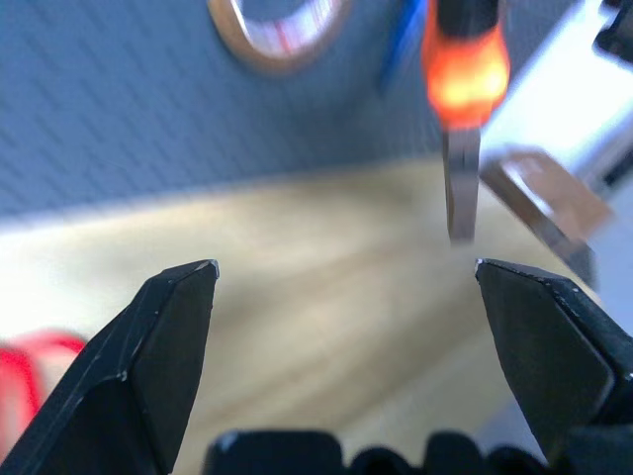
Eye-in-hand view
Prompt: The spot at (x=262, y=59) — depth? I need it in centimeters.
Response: About 27.2 centimeters from the camera.

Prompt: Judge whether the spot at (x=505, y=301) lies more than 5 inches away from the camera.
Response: No.

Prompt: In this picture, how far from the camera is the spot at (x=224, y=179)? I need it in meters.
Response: 0.355 meters or so.

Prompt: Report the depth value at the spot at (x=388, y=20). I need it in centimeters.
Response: It's about 31.6 centimeters away.

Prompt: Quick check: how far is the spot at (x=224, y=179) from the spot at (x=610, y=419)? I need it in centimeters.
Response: Looks like 33.2 centimeters.

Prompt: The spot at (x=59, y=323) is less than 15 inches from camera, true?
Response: Yes.

